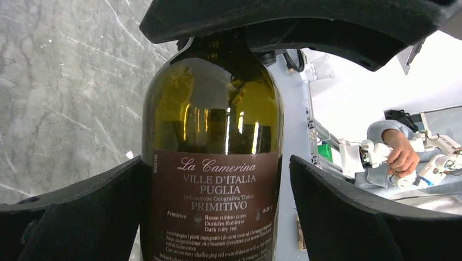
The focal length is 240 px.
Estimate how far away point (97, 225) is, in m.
0.088
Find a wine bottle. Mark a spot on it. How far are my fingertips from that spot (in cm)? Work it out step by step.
Where the fingertips would meet: at (220, 159), depth ≈ 14.9 cm
Wine bottle: at (214, 114), depth ≈ 9.3 cm
Forward = object depth - fingertip depth = 9.3 - 14.9 = -5.6 cm
Right of the fingertips ≈ 0.0 cm
Down from the fingertips ≈ -2.4 cm
Total distance = sqrt(forward^2 + right^2 + down^2) = sqrt((-5.6)^2 + 0.0^2 + (-2.4)^2) = 6.1 cm
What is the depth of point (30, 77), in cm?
21.5
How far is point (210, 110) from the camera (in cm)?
9.3
